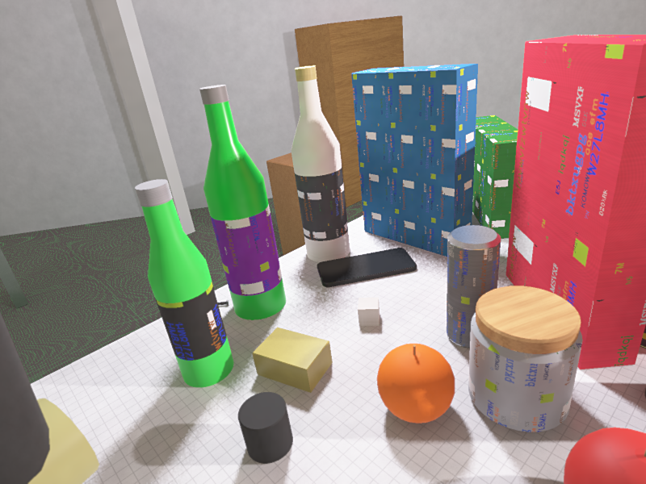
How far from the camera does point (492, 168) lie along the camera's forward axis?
66.2cm

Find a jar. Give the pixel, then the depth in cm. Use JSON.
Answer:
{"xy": [524, 357], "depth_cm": 34.0}

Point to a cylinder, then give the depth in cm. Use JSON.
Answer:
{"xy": [266, 427], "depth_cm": 36.1}

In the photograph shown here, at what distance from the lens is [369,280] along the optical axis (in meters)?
0.637

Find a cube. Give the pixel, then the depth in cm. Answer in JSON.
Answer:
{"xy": [368, 311], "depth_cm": 52.9}

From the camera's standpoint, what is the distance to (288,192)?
6.026 feet

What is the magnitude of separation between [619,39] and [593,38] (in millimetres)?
46

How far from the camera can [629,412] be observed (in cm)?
38.2

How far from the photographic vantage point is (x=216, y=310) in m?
0.462

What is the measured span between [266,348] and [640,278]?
0.374m

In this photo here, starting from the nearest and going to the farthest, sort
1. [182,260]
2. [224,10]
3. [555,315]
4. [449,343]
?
[555,315] → [182,260] → [449,343] → [224,10]

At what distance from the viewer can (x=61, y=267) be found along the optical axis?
2385 mm

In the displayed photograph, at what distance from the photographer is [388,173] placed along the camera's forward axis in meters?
0.694

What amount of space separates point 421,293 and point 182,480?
369 millimetres

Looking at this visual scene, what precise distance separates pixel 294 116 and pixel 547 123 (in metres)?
2.496

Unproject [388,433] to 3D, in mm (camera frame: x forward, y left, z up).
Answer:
(393, -61, -179)

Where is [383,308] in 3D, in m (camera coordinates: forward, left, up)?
(0.569, -0.082, -0.090)

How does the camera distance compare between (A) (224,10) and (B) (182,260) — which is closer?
(B) (182,260)

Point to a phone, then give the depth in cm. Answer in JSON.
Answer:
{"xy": [365, 267], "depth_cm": 65.7}

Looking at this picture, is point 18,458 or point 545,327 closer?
point 18,458

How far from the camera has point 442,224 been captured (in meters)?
0.653
